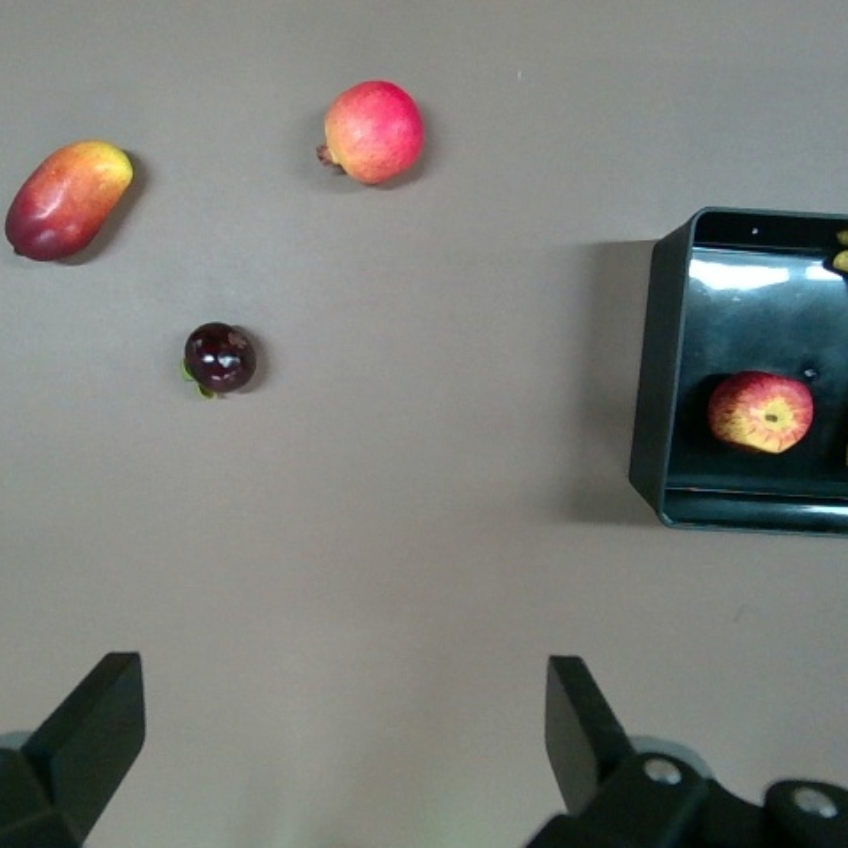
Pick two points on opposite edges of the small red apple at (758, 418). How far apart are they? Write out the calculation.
True size ≈ 6.4 cm
Edges: (751, 450), (770, 373)
Apparent size = sqrt((770 - 751)^2 + (450 - 373)^2) = 79 px
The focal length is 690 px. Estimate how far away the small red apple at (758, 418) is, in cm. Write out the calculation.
Depth = focal length * true size / apparent size = 690 * 6.4 / 79 = 55.9 cm
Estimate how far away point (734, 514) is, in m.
0.604
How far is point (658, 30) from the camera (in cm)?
56.9
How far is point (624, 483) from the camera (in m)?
0.627
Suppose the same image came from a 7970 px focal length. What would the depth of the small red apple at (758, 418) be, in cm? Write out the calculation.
Depth = focal length * true size / apparent size = 7970 * 6.4 / 79 = 645.7 cm
